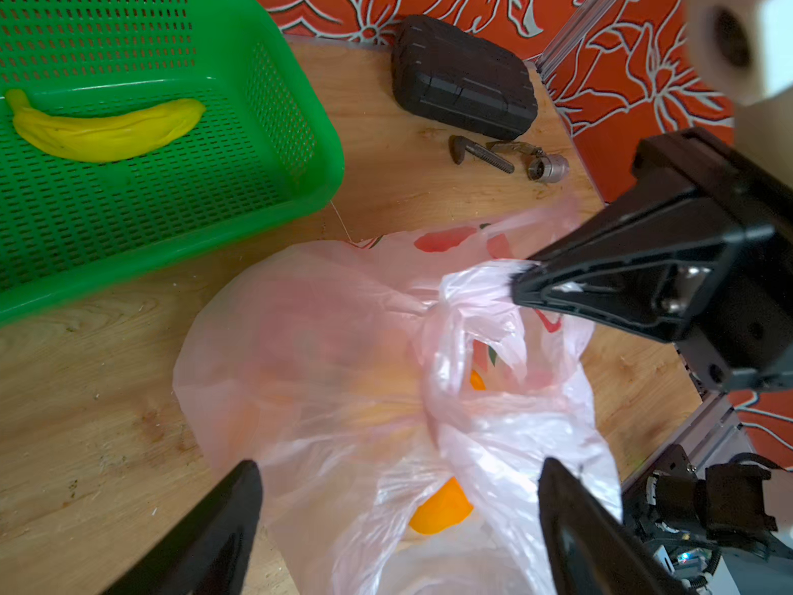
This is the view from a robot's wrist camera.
Prompt: In the gripper's own frame, where vertically is the banana compared with the gripper's line of pointing?
Response: up: 57 mm

Prompt: What's the z-distance of the banana from the camera?
Response: around 320 mm

Prompt: Give me the side offset to the green basket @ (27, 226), measured from the fingertips.
Response: left: 318 mm

